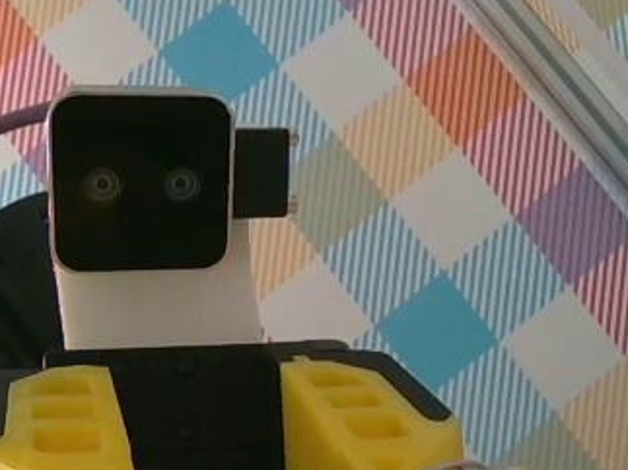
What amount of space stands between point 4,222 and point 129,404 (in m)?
0.103

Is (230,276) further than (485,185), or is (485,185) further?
(485,185)

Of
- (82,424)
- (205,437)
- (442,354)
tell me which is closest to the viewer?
(82,424)

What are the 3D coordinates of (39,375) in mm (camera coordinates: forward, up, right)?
(146, -28, -55)

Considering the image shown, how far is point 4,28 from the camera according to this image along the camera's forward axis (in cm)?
75.7

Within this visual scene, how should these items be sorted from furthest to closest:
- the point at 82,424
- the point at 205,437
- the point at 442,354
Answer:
the point at 442,354 > the point at 205,437 > the point at 82,424

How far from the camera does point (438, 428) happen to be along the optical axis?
0.140m

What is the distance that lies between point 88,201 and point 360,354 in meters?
0.072

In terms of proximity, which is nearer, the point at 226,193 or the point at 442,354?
the point at 226,193

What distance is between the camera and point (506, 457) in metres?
0.760

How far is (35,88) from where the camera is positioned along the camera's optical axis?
2.476 feet

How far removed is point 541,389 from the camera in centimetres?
77.0

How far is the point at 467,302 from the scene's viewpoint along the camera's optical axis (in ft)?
2.531

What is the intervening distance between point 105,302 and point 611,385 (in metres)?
0.698

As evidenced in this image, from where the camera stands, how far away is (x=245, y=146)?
18.2 cm

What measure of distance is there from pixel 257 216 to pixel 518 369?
0.635 meters

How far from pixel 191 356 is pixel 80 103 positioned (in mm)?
63

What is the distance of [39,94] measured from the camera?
2.475 feet

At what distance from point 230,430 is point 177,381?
1.7 centimetres

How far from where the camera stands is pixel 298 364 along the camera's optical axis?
0.171 metres

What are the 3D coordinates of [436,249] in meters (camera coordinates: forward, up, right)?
(0.774, -0.015, 0.118)

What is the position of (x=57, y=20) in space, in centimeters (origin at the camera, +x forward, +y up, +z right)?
(76.3, 21.9, -26.2)

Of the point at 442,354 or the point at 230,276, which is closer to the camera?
the point at 230,276
